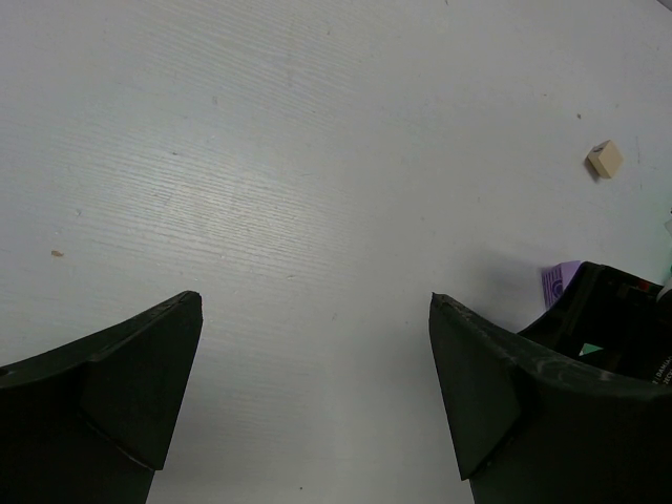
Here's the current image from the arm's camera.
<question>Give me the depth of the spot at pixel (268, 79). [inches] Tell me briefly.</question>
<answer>It's roughly 12.8 inches from the lens.</answer>
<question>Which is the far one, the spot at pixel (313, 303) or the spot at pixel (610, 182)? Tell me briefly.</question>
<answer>Farther: the spot at pixel (610, 182)</answer>
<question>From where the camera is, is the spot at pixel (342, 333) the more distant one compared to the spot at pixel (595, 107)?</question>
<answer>No.</answer>
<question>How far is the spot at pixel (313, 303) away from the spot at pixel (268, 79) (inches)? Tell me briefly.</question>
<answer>Looks like 7.1 inches.</answer>
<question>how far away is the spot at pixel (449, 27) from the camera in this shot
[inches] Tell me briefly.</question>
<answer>Around 15.8 inches.</answer>
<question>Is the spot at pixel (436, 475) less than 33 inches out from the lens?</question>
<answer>Yes.</answer>
